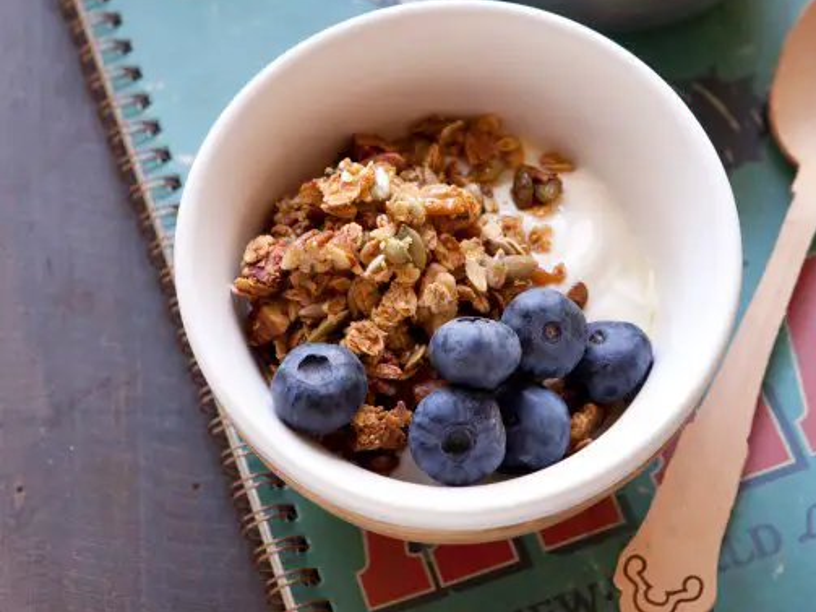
- Is the breadth of the white ceramic bowl at pixel (531, 104) smaller than 3 in? Answer yes or no.
= no
- How much jaw opening does the blueberry at pixel (456, 437) require in inches? Just the number.
= 0.7
- Estimate the distance that separates the white ceramic bowl at pixel (531, 104) and the spoon handle at pixel (714, 445). (Unit: inches) Just the number.
= 3.2
